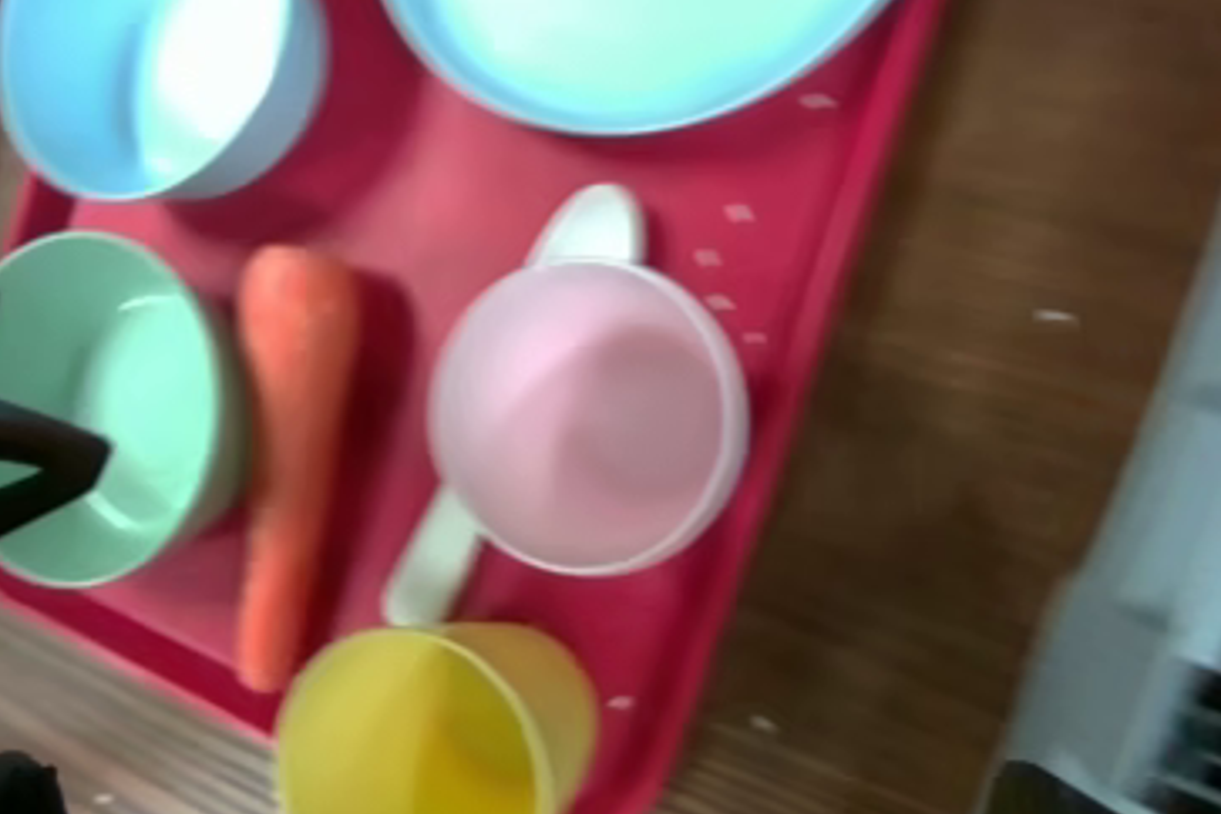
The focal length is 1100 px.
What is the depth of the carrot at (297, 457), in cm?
36.8
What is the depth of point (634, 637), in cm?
34.0
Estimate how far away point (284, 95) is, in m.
0.36
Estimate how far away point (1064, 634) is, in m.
0.28
